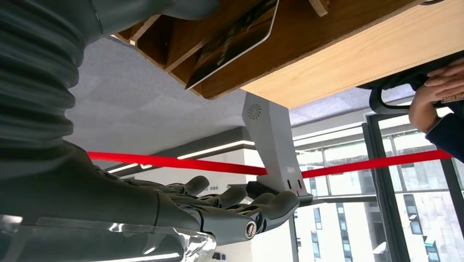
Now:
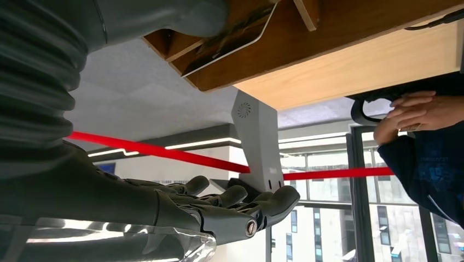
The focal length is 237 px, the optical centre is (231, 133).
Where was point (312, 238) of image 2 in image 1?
[338, 233]
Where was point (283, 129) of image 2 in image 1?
[296, 126]
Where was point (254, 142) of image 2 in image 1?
[268, 142]
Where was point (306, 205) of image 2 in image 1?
[328, 201]
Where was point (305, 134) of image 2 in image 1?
[319, 128]
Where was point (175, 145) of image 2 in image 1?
[188, 154]
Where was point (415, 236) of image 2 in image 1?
[449, 223]
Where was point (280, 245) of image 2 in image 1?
[306, 244]
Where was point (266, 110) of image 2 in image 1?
[276, 109]
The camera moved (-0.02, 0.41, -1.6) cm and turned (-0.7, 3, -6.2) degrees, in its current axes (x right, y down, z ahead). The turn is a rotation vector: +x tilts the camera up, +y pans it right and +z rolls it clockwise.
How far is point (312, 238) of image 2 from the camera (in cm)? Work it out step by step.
In image 1: (338, 233)
Lens distortion: small
Without the rotation = (338, 233) rotated by (0.7, -3, 6.2) degrees = (312, 238)
Shift in x = 312 − 312 = 0 px, too small to triangulate
Estimated depth ≈ 392.0 cm
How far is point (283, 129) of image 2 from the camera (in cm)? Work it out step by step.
In image 1: (296, 126)
Lens distortion: small
Without the rotation = (296, 126) rotated by (0.7, -3, 6.2) degrees = (283, 130)
Shift in y = 130 − 129 = 1 px, too small to triangulate
Estimated depth ≈ 399.8 cm
